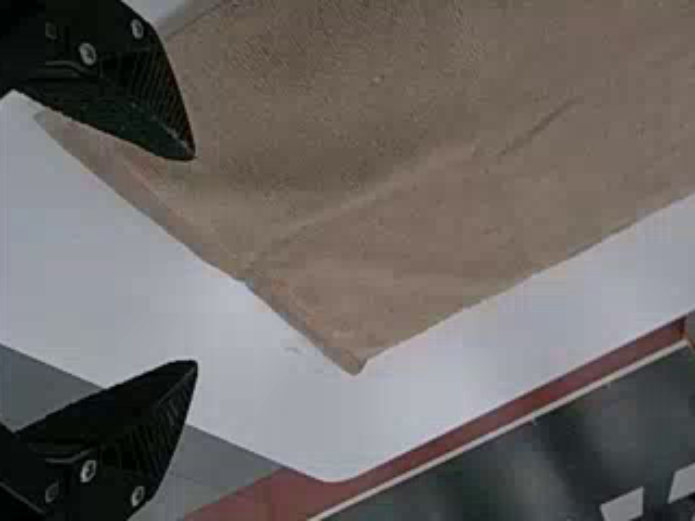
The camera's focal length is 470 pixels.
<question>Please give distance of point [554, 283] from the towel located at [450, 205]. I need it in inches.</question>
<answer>about 7.0 inches</answer>
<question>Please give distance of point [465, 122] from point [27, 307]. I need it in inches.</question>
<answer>about 12.3 inches</answer>
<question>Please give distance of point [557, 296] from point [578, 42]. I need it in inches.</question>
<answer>about 10.5 inches</answer>
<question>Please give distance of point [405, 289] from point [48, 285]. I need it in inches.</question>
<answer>about 10.1 inches</answer>
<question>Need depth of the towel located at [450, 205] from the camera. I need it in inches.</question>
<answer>about 13.6 inches</answer>
